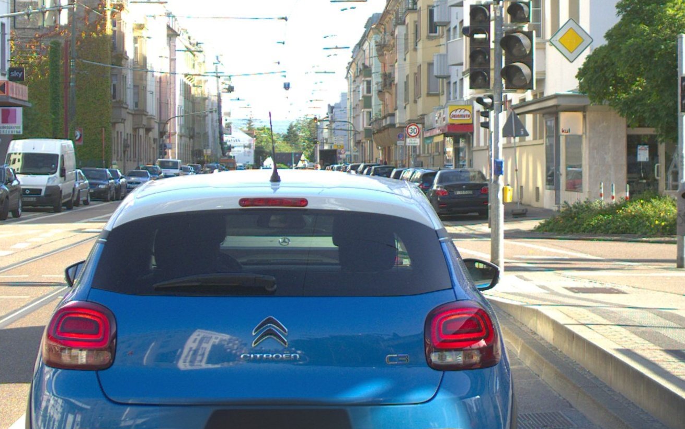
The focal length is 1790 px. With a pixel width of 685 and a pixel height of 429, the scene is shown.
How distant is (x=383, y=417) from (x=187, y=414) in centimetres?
63

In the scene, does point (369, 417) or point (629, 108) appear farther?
point (629, 108)

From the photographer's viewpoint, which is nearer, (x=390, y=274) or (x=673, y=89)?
(x=390, y=274)

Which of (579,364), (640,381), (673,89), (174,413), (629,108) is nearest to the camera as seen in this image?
(174,413)

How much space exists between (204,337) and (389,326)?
0.61 metres

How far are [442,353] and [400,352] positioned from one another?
17 cm

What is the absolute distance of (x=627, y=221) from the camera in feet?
130

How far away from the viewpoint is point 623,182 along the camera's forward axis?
4825cm

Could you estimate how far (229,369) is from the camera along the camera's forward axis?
585 cm

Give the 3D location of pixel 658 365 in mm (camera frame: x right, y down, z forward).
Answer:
(1888, 897, 10747)

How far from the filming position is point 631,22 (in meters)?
48.1

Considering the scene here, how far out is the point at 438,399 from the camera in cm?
589

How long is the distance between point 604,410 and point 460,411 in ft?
16.2

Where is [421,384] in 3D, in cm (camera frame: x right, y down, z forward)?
(26, 56, 590)

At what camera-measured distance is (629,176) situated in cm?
4823

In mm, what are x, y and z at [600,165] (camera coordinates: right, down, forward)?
(7061, -1321, 49132)

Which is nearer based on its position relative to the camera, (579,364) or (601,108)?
(579,364)

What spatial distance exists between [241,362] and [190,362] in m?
0.17

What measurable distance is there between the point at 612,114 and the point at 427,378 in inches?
1693

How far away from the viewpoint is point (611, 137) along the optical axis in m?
48.2

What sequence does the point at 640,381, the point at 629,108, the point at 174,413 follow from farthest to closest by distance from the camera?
the point at 629,108 → the point at 640,381 → the point at 174,413

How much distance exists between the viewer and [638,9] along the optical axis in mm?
40569

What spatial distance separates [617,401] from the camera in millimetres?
10654
